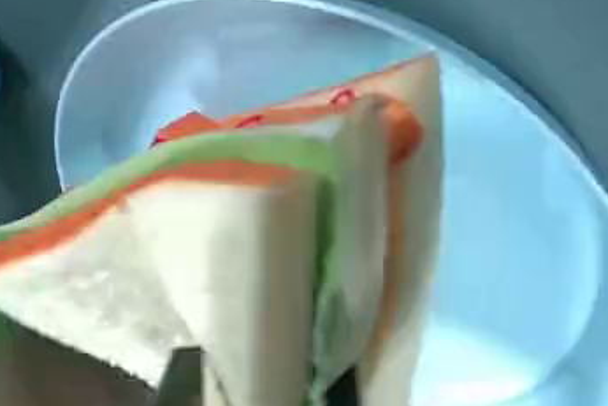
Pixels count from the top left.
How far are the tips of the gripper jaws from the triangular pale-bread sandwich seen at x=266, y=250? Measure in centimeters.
Roughly 6.6 centimeters.
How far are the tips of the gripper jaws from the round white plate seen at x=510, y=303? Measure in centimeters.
Roughly 7.7 centimeters.
